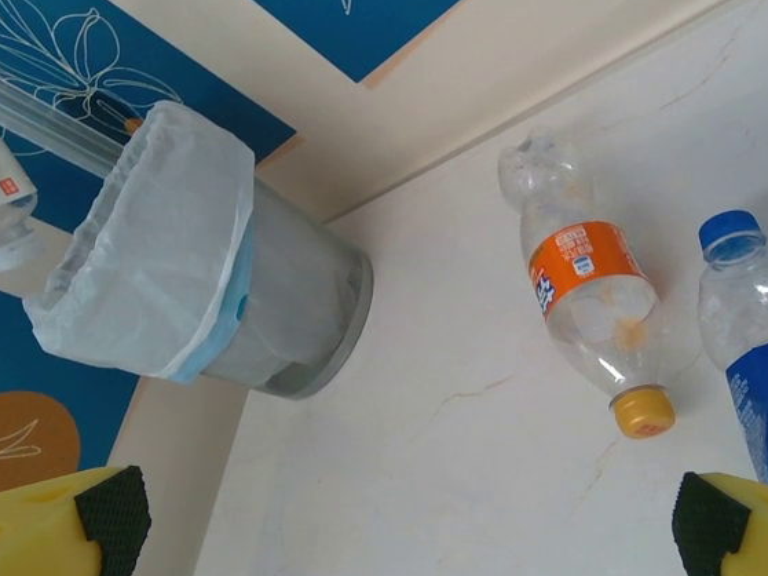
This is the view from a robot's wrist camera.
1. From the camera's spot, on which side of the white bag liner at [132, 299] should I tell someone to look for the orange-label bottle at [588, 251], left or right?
right
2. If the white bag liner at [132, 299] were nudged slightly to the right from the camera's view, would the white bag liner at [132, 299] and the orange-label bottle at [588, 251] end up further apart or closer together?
closer together
